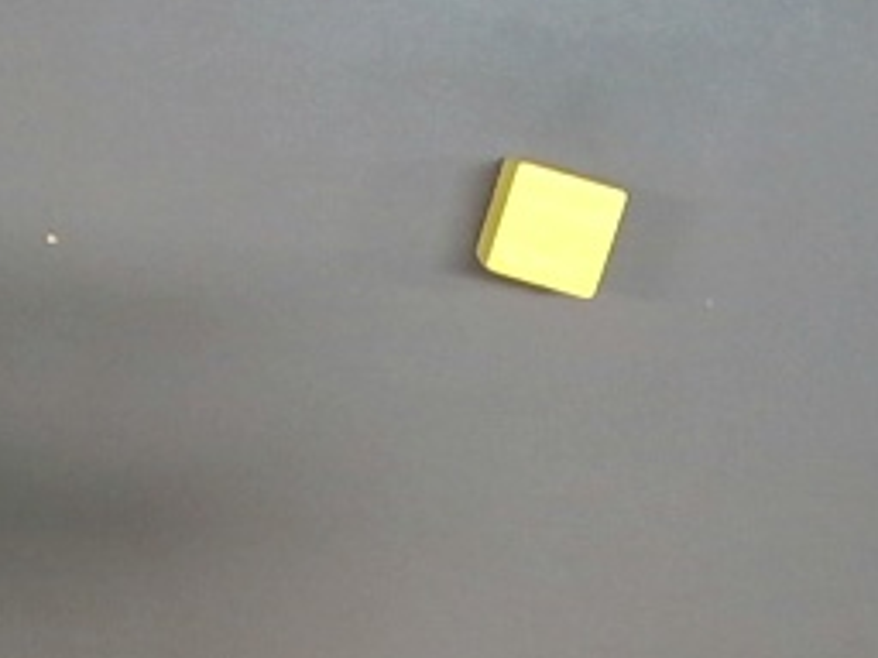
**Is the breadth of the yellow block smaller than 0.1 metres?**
yes

